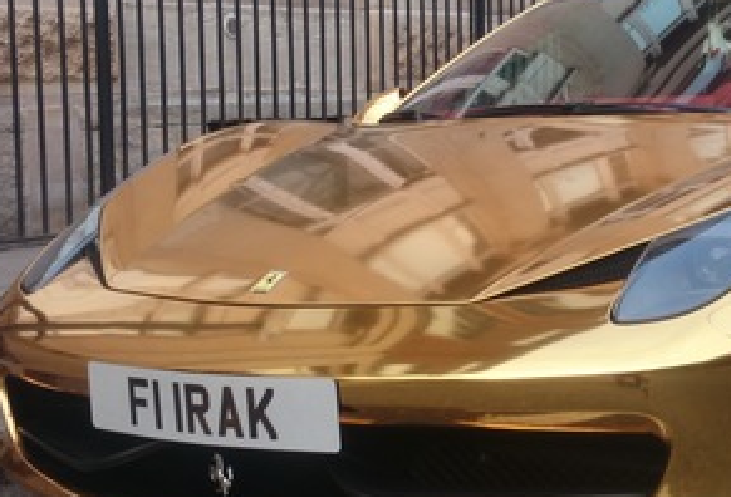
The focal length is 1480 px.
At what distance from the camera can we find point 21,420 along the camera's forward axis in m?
3.18

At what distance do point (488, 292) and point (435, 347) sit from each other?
16 centimetres

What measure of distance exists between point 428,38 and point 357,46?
2.20 feet

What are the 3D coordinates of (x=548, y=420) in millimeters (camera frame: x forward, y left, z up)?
(2449, -304, -285)

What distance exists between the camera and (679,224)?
2675 mm

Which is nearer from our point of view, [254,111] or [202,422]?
[202,422]

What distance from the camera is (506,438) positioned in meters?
2.51

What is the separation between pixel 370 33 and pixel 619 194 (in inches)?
277

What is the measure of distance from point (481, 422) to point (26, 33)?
624cm

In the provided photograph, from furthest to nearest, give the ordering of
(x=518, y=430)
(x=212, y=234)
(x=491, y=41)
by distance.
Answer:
(x=491, y=41)
(x=212, y=234)
(x=518, y=430)

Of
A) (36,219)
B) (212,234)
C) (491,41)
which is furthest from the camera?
(36,219)

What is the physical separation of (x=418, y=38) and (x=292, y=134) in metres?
6.41

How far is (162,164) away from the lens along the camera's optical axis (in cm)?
403

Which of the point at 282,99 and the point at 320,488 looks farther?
the point at 282,99

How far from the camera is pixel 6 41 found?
8091 millimetres

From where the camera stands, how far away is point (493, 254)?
109 inches

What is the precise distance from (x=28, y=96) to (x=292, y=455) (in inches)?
235

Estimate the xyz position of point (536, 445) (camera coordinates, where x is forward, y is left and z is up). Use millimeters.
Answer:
(2503, -289, -333)

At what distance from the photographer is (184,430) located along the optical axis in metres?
2.75

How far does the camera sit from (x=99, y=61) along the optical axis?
7.09 metres

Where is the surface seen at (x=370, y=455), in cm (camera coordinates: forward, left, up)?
(260, -1, -36)

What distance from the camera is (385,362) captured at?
8.43ft

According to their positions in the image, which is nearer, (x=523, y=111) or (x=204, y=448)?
(x=204, y=448)
